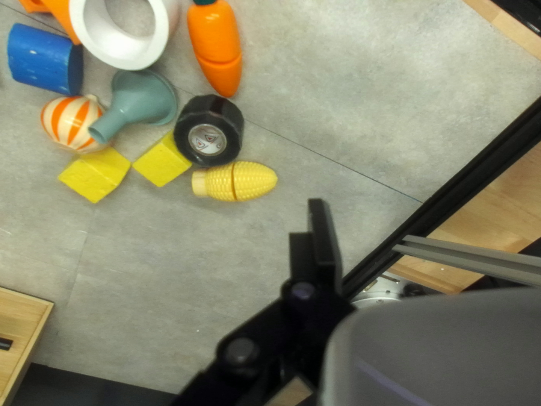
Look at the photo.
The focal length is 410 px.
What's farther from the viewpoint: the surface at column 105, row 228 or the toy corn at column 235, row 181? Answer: surface at column 105, row 228
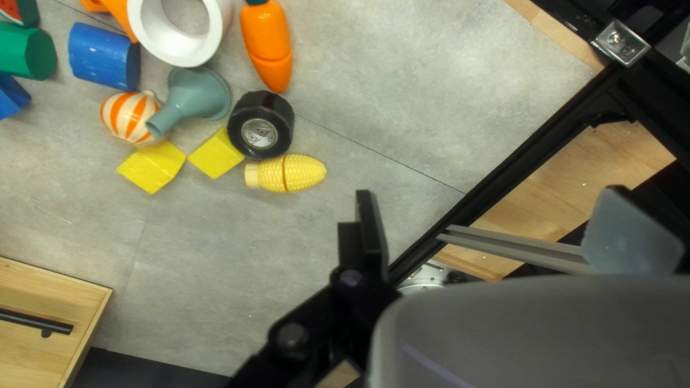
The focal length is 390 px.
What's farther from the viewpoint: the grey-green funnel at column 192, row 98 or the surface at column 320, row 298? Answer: grey-green funnel at column 192, row 98
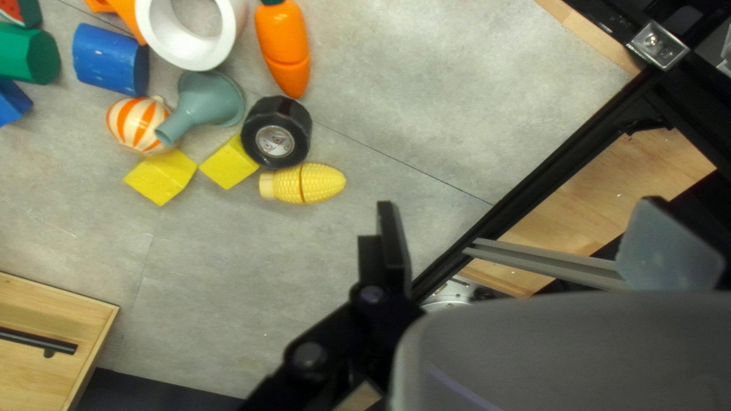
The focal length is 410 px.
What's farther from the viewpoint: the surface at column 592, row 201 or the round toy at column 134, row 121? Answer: surface at column 592, row 201
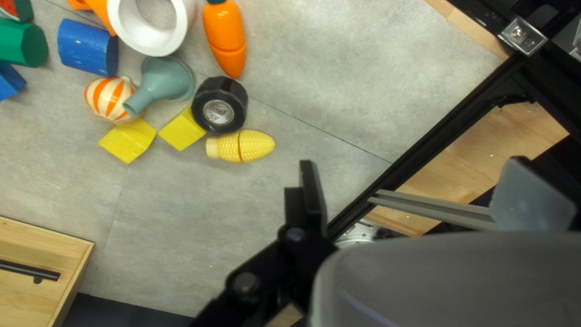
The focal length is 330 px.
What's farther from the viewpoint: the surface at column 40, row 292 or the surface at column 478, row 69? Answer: surface at column 40, row 292
